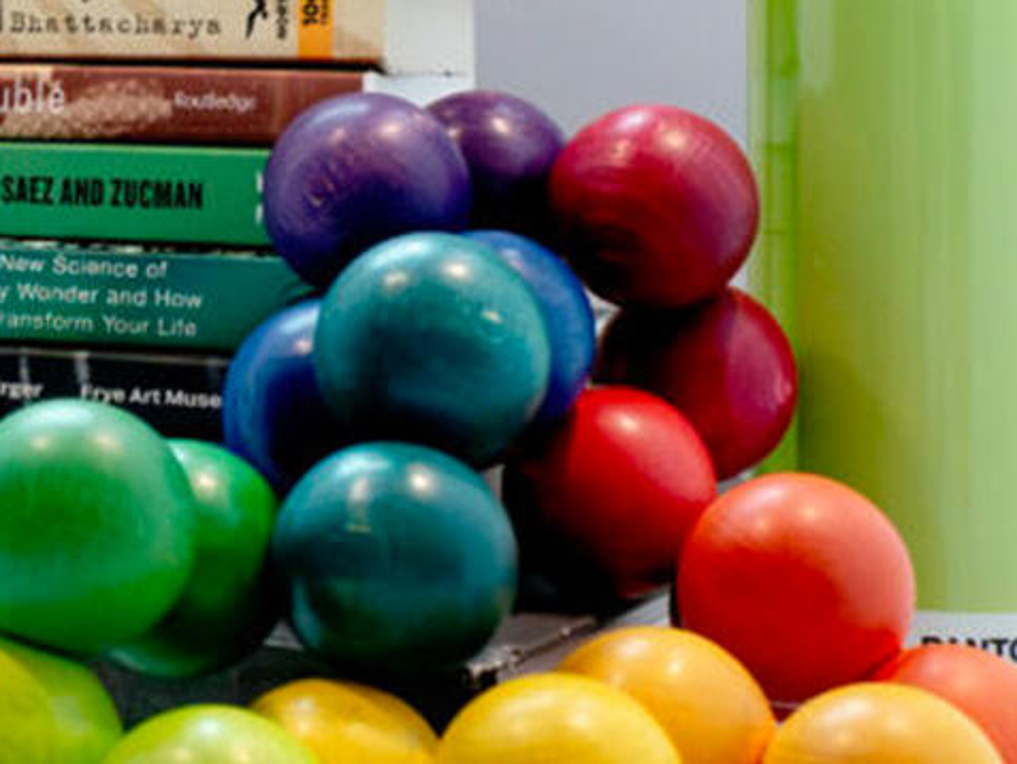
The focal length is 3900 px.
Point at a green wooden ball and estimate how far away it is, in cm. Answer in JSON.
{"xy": [71, 526], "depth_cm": 62.4}
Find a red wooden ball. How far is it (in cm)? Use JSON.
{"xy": [798, 583], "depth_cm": 66.9}
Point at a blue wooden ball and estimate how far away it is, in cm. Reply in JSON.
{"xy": [433, 346], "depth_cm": 65.2}
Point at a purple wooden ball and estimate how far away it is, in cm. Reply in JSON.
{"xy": [359, 180], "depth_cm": 69.3}
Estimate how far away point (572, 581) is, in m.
0.720
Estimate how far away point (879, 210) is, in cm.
75.1
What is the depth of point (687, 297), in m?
0.728
